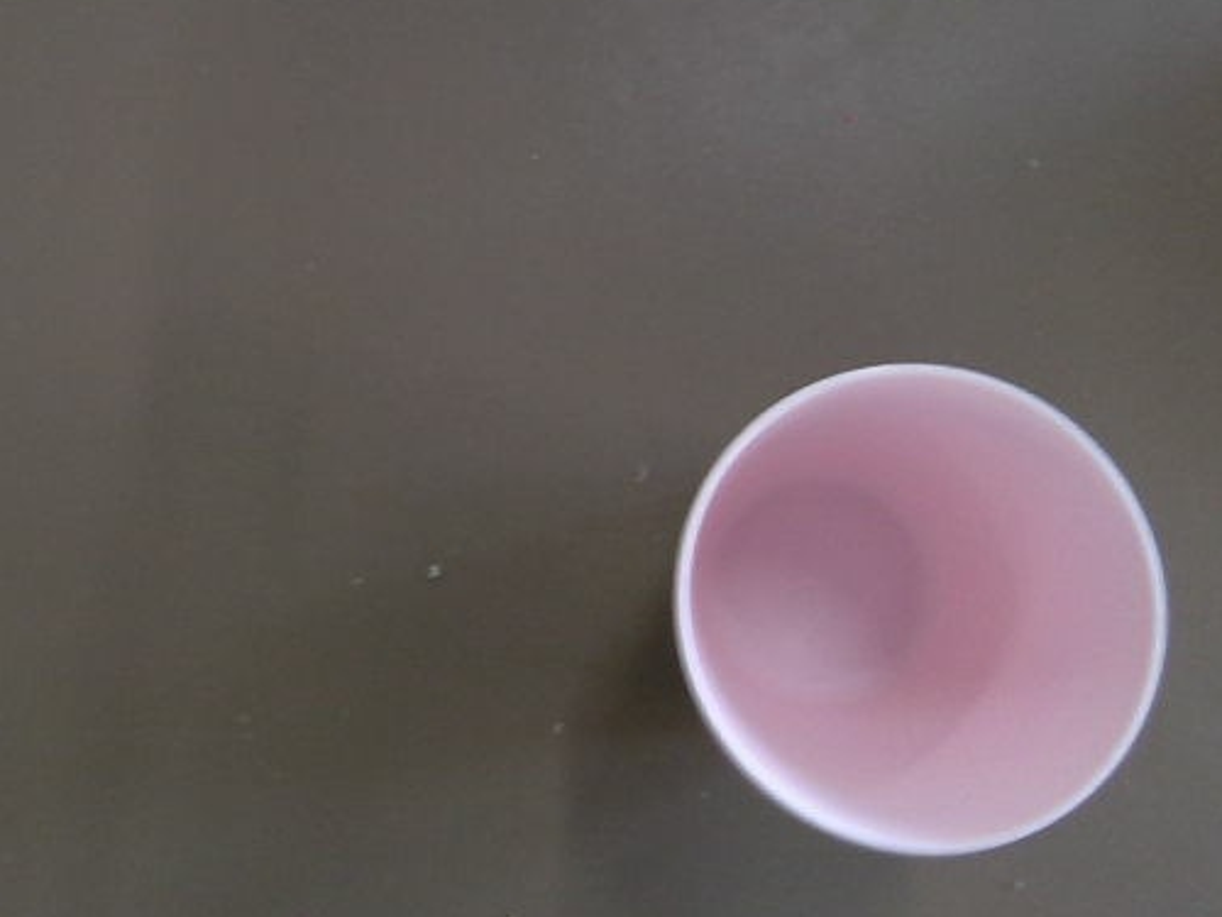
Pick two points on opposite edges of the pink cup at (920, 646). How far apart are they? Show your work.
Physical size ≈ 7.9 cm
Edge pixels: (920, 365), (920, 852)
Size in pixels = 852 - 365 = 487 px
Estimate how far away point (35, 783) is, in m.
0.276
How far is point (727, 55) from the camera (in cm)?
28.4
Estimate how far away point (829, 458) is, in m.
0.257
